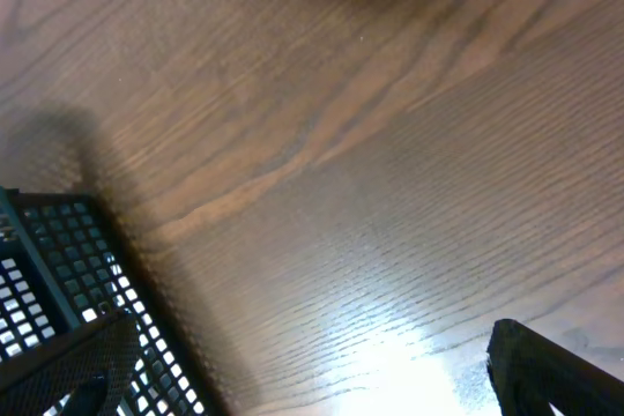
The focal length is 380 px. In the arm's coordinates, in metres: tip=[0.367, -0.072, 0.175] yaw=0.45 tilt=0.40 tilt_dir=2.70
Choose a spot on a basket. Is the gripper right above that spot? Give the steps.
Basket: at (43, 270)
Spot straight below the gripper: (377, 224)
Offset right in the picture ≈ -0.213 m
Offset up in the picture ≈ -0.028 m
Picture right, in the arm's axes = (cos(yaw), sin(yaw)) = (cos(0.45), sin(0.45)) = (0.900, 0.435)
Picture up, in the arm's axes = (-sin(yaw), cos(yaw)) = (-0.435, 0.900)
Move = offset right × picture right + offset up × picture up = -0.213 × (0.900, 0.435) + (-0.028) × (-0.435, 0.900) = (-0.180, -0.118) m
Goal = tip + move = (0.367, -0.072) + (-0.180, -0.118) = (0.187, -0.190) m
Distance to move = √((-0.180)² + (-0.118)²) = 0.215 m
Lined up (within 0.02 m)? 0.215 ≥ 0.02, so no
